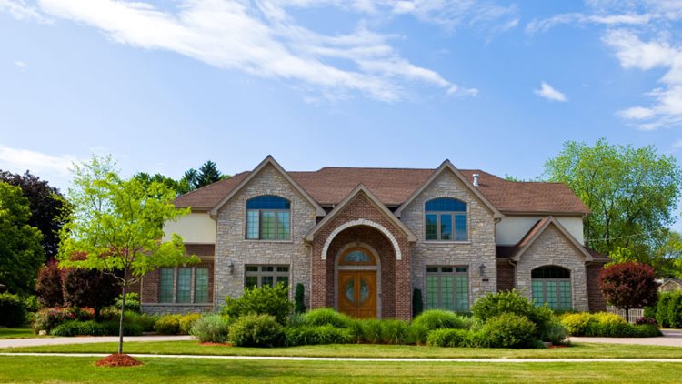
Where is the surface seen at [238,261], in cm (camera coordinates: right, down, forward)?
(-477, 325, 2975)

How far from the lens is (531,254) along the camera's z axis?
30562 mm

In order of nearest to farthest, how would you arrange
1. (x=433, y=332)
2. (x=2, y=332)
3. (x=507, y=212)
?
1. (x=433, y=332)
2. (x=2, y=332)
3. (x=507, y=212)

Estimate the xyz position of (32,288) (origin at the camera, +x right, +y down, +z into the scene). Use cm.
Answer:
(-1797, 559, 3712)

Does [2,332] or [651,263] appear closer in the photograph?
[2,332]

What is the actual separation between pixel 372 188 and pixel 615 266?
12367mm

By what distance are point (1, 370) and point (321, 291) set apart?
51.4ft

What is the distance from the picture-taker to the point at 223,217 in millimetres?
30000

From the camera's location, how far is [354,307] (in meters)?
29.5

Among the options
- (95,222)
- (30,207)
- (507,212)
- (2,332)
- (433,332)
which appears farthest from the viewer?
(30,207)

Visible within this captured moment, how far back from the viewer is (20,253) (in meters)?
35.7

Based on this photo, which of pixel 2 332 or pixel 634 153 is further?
pixel 634 153

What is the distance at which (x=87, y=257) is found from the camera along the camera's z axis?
1656 centimetres

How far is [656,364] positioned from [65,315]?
2151 cm

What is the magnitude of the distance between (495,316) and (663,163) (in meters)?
42.8

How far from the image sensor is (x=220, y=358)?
16.3 metres

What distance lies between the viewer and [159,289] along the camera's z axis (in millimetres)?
30453

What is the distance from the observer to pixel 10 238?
115 feet

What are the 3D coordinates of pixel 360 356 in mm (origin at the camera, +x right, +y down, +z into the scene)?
(523, 4392, 17062)

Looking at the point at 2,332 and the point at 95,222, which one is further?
the point at 2,332

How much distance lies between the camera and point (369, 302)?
2959cm

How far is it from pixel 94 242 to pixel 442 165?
1847cm

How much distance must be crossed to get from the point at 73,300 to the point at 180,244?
10.1 metres
